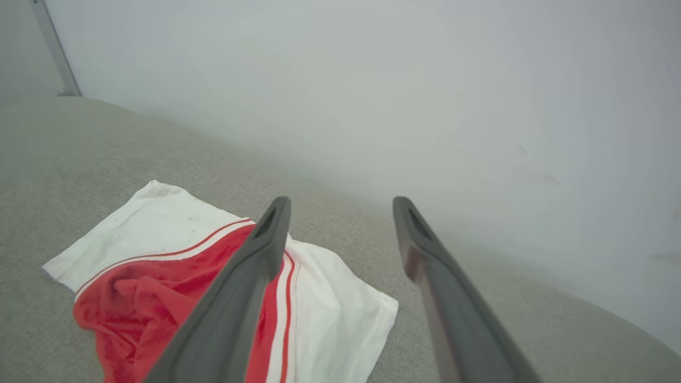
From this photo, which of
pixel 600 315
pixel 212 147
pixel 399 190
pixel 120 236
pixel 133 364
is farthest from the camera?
pixel 399 190

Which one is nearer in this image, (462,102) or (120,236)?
(120,236)

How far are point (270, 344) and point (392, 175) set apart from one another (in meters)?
0.351

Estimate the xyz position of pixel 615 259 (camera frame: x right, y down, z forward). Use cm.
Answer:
(43.0, 11.0, 38.1)

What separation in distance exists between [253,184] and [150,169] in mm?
133

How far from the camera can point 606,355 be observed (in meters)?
0.244

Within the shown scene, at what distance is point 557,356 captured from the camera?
233 millimetres

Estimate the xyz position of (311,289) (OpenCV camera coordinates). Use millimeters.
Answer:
(-21, 79, 203)

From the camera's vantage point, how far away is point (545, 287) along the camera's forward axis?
31.1 centimetres

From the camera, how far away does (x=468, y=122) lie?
1.238 feet

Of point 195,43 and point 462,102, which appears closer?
point 462,102

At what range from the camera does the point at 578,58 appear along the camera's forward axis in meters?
0.295

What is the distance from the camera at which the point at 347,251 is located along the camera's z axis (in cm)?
28.7

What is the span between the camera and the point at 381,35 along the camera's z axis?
0.368 meters

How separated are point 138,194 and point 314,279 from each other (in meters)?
0.231

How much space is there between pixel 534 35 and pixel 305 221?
355mm

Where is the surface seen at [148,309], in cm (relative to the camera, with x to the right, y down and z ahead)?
(-12.7, 8.0, 16.8)

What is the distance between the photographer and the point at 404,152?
43.9cm

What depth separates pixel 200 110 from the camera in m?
0.586

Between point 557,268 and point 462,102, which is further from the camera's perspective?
point 557,268

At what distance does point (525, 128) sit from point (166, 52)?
69.0cm

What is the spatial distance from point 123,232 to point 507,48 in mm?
480

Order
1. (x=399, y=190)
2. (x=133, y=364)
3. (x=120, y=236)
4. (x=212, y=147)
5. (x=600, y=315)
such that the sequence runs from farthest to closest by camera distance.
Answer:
(x=399, y=190) > (x=212, y=147) > (x=600, y=315) > (x=120, y=236) > (x=133, y=364)
